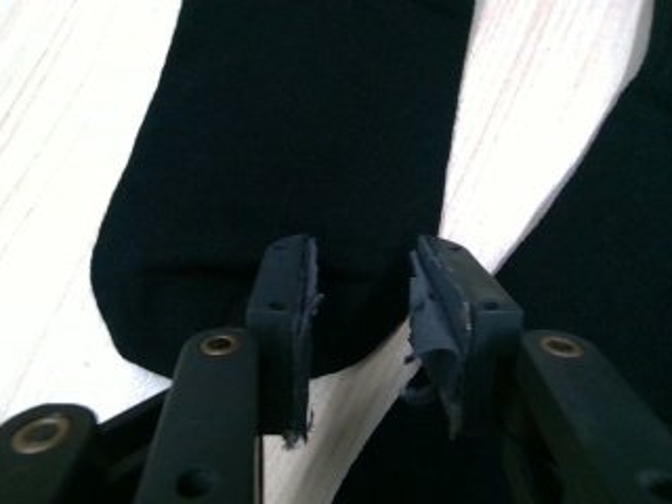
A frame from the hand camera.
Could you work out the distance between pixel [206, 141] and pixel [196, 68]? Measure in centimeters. Best guess: 3.2 cm.
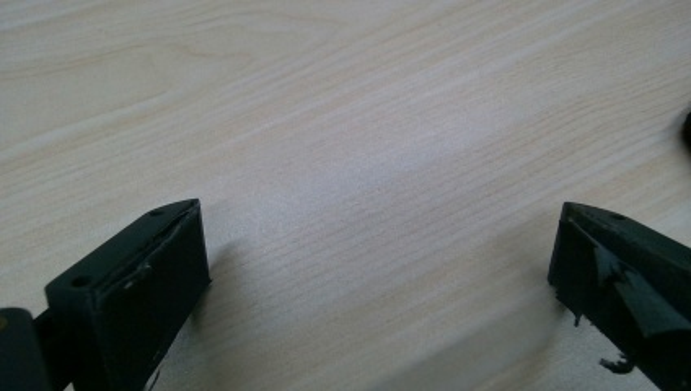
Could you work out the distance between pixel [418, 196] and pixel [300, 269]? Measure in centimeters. Best guess: 4.2 cm.
